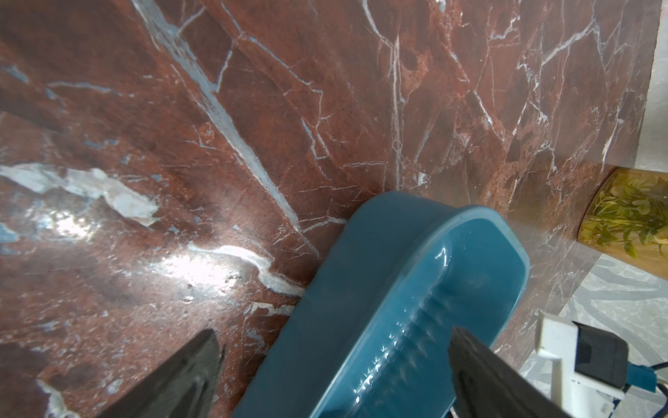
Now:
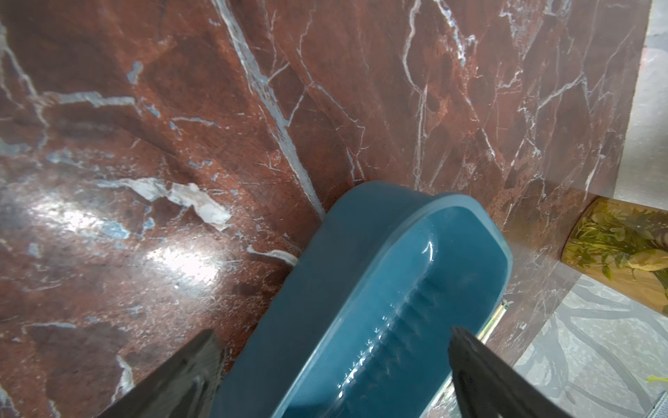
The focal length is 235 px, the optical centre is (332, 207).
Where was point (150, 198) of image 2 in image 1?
[39, 189]
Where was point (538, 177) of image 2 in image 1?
[546, 147]
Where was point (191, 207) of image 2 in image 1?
[101, 199]
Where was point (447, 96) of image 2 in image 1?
[426, 50]
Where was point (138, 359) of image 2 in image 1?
[67, 382]
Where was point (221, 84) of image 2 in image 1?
[110, 36]
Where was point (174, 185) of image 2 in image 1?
[71, 172]
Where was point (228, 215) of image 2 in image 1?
[154, 207]
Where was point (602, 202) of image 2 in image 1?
[621, 174]
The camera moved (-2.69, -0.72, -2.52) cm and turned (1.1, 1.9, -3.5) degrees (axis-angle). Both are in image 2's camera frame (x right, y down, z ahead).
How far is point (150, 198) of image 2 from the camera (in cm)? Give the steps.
Same point in image 1: (39, 189)
Lens distortion: small
Corrected for the turn = (39, 189) rotated by (-1.1, -1.9, 3.5) degrees = (20, 174)
Disparity in x = 20 - 150 = -130 px
Pixels from centre = 20 - 332 = -312 px
Depth = (focal length * move right - pixels from centre * move ahead) / disparity = (235 * (-2.69) - (-312) * (-2.52)) / (-130) = (-632.15 - 786.24) / (-130) = -1418.39 / (-130) = 10.9 cm
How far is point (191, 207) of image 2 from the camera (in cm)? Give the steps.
Same point in image 1: (101, 199)
Lens distortion: small
Corrected for the turn = (101, 199) rotated by (-1.1, -1.9, 3.5) degrees = (86, 189)
Disparity in x = 86 - 191 = -105 px
Pixels from centre = 86 - 332 = -246 px
Depth = (focal length * move right - pixels from centre * move ahead) / disparity = (235 * (-2.69) - (-246) * (-2.52)) / (-105) = (-632.15 - 619.92) / (-105) = -1252.07 / (-105) = 11.9 cm
